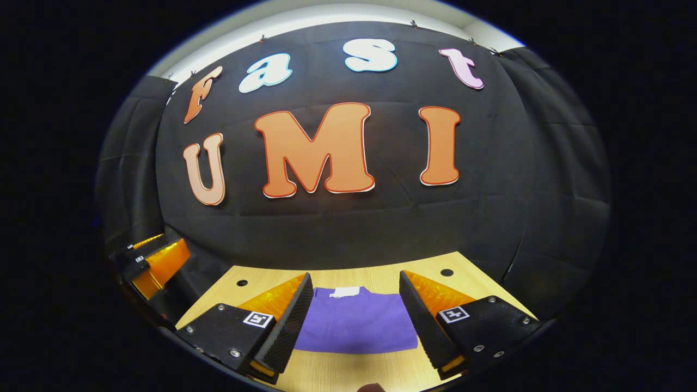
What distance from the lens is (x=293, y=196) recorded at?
20.90 inches

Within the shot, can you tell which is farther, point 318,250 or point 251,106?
point 318,250

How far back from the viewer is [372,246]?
63.4cm

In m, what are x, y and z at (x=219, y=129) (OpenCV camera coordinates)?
(-0.459, -0.284, 0.439)

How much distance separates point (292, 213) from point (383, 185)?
1.016ft

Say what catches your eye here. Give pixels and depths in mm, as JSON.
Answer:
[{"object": "table", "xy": [381, 272], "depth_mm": 646}, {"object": "black cloth wall", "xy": [354, 228], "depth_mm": 596}]

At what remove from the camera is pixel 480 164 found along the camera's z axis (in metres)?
0.514

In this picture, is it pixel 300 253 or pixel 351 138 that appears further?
pixel 300 253

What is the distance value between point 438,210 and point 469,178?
0.189m

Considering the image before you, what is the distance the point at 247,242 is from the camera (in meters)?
0.598

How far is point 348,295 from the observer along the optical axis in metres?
0.510

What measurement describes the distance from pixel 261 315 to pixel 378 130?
20.07 inches

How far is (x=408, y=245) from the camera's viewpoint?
647 millimetres

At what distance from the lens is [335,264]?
0.665m

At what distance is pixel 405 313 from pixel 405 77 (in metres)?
0.823

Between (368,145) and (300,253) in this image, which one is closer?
(368,145)

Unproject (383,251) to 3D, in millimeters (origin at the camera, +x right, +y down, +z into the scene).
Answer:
(131, 225, 650)

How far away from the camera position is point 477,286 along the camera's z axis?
0.424 metres
